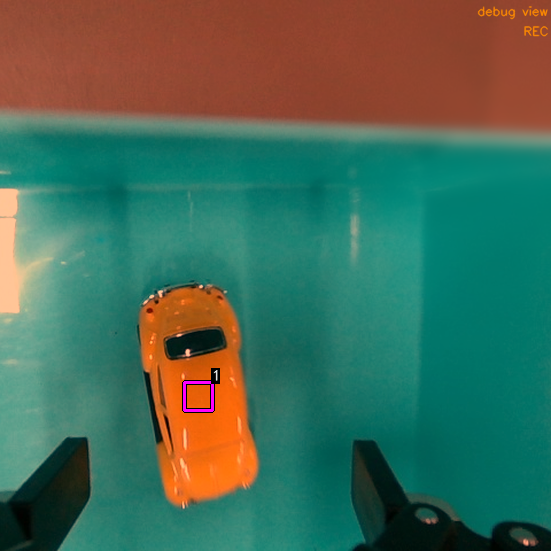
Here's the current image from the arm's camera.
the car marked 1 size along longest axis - 0.081 meters
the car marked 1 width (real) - 0.035 meters
